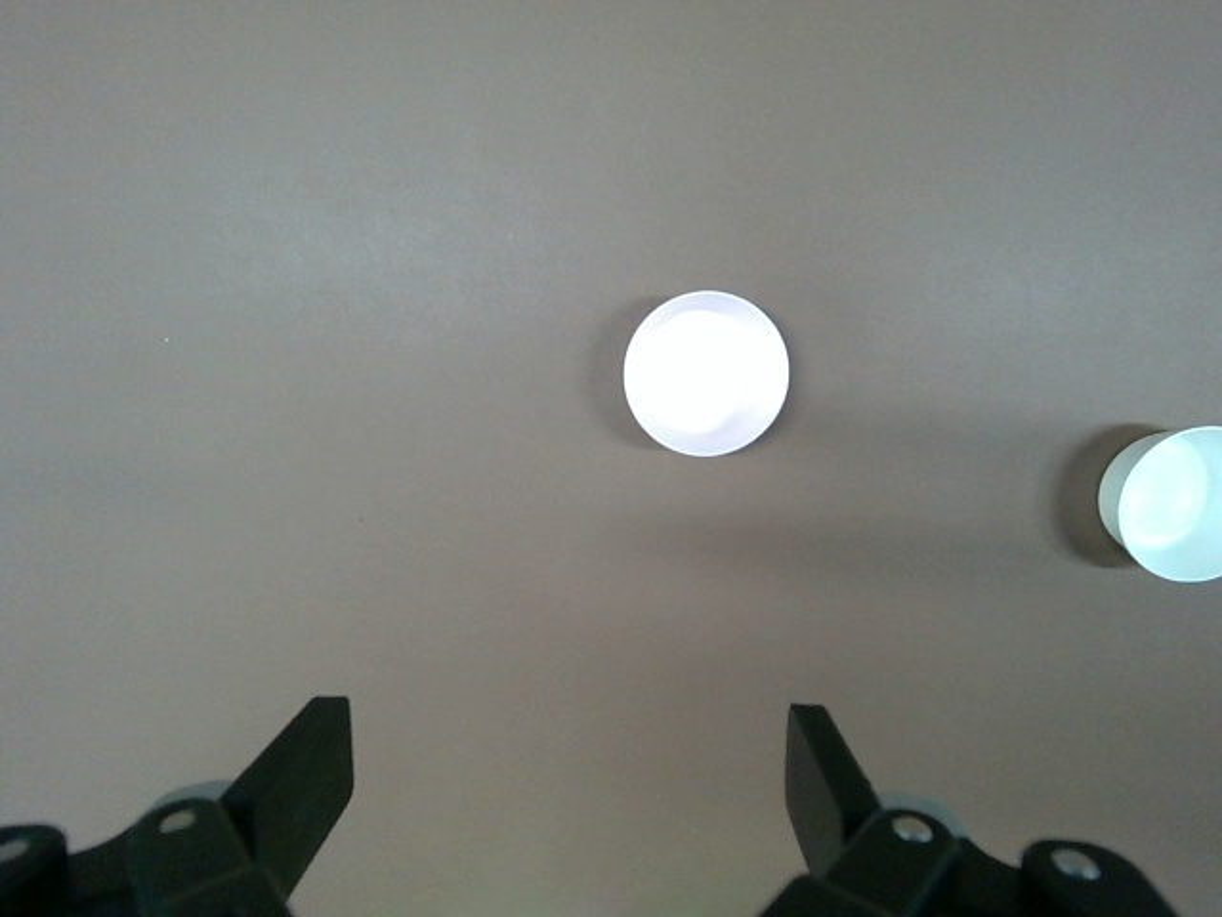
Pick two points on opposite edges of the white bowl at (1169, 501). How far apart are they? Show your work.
True size ≈ 11.0 cm
Edges: (1158, 434), (1158, 575)
Apparent size = 575 − 434 = 141 px
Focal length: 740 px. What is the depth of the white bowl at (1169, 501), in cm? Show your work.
Distance from the camera = focal length × true size ÷ apparent size = 740 × 11.0 ÷ 141 = 57.7 cm
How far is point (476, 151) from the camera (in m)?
0.552
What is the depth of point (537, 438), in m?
0.589
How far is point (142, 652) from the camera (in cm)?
62.7
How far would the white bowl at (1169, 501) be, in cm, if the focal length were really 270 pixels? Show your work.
Distance from the camera = focal length × true size ÷ apparent size = 270 × 11.0 ÷ 141 = 21.1 cm
